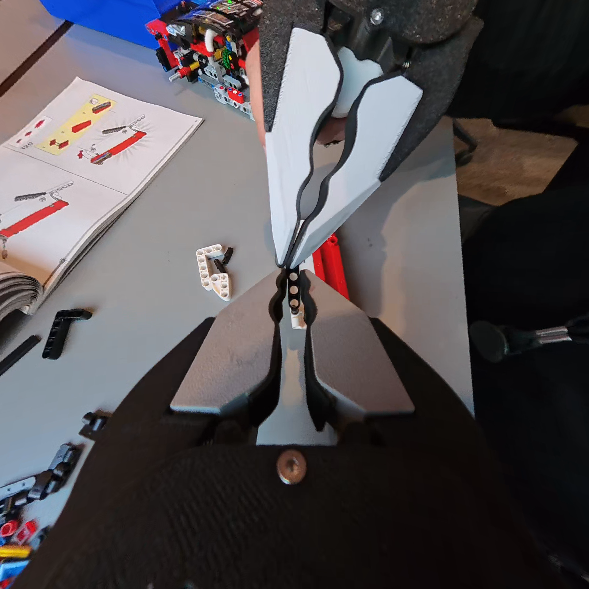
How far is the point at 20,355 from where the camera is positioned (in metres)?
0.195

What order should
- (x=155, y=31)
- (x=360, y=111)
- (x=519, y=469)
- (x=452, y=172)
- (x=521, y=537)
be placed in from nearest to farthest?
(x=521, y=537)
(x=360, y=111)
(x=519, y=469)
(x=452, y=172)
(x=155, y=31)

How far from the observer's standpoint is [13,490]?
16.1 centimetres

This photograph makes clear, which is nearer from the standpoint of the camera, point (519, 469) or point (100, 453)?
point (100, 453)

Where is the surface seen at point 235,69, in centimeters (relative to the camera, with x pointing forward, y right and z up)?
(30.5, -7.3, 27.7)

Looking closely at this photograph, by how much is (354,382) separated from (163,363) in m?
0.058

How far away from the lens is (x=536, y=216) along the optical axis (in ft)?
0.643

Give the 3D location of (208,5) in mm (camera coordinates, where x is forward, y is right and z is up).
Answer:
(270, -94, 315)

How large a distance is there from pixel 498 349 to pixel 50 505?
0.318 m

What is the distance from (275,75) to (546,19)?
0.755 ft

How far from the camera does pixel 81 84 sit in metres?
0.322

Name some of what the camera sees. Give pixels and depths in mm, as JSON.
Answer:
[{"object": "short black beam", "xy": [293, 289], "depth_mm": 142}, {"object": "part-built car", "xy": [207, 54], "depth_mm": 279}, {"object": "open manual", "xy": [82, 165], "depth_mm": 272}]

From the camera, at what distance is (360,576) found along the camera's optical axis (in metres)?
0.038

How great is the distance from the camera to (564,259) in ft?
0.537

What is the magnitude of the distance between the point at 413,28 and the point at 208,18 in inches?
10.78

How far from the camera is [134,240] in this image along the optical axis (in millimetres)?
237

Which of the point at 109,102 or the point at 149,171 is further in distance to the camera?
the point at 109,102

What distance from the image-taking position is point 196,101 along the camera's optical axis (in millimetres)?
315
